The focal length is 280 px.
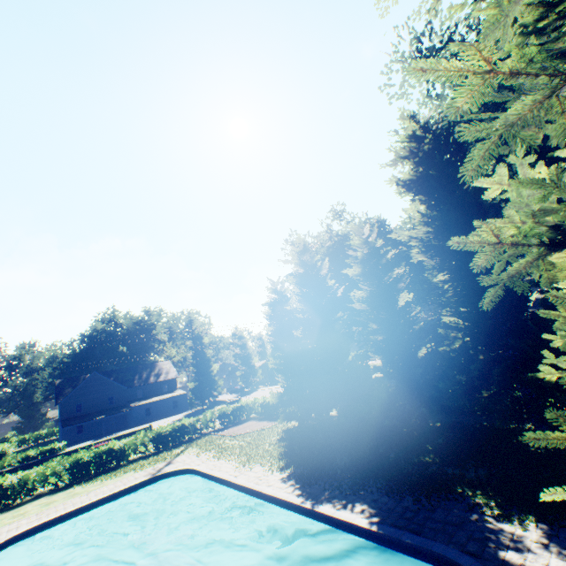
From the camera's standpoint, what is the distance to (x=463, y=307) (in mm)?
12750

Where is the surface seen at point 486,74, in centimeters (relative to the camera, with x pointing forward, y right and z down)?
(275, 198, -202)

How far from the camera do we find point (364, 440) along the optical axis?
15.5m

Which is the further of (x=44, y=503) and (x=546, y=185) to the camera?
(x=44, y=503)

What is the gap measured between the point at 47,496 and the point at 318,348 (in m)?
21.2

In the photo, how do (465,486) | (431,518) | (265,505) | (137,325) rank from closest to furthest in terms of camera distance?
(431,518) < (465,486) < (265,505) < (137,325)

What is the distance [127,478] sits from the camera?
1923 centimetres

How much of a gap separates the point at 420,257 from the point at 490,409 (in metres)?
8.74

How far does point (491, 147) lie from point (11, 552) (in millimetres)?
23472

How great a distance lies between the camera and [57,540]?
14828 millimetres

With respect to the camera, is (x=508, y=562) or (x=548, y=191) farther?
(x=508, y=562)

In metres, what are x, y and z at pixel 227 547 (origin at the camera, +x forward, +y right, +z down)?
(13.52, -2.64, 12.65)

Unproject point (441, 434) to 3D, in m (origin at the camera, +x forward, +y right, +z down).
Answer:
(13.82, 7.75, 7.41)

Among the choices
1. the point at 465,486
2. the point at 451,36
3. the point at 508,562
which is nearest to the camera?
the point at 508,562

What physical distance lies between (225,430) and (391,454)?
63.6 ft

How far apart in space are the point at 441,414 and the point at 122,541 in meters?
20.1

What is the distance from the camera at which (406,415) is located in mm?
14117

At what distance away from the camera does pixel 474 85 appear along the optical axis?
2760 mm

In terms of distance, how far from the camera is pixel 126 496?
17109 millimetres

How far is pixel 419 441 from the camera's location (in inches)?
541

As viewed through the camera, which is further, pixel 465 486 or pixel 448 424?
pixel 448 424

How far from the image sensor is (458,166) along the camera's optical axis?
13.8 m

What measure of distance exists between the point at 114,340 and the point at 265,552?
73.1 metres
